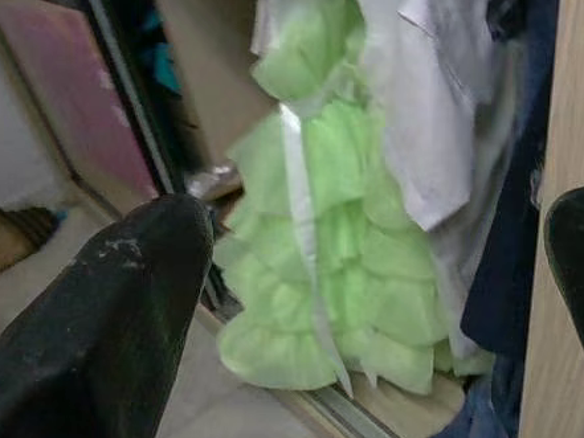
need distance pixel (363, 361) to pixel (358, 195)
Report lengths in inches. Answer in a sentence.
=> I get 9.4 inches.
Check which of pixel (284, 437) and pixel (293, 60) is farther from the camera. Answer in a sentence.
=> It would be pixel (284, 437).
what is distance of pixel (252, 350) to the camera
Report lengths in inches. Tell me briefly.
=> Depth: 29.9 inches.
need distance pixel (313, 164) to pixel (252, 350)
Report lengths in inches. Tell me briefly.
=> About 11.8 inches apart.
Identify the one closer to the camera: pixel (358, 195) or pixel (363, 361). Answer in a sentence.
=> That's pixel (358, 195).
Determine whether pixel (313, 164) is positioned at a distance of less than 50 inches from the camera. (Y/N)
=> Y
